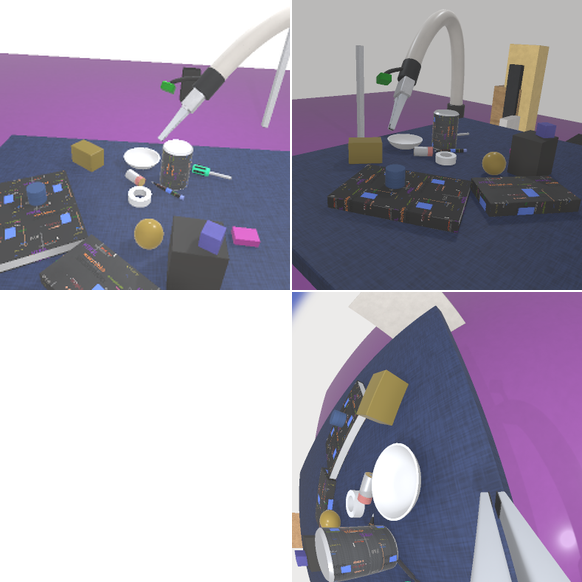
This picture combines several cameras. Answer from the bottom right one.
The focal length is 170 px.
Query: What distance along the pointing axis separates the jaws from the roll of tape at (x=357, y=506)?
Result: ~0.096 m
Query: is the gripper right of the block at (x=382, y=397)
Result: yep
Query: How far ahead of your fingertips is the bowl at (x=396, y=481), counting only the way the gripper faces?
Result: ~0.083 m
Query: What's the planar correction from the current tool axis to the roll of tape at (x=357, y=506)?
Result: left: 0.218 m, then down: 0.085 m
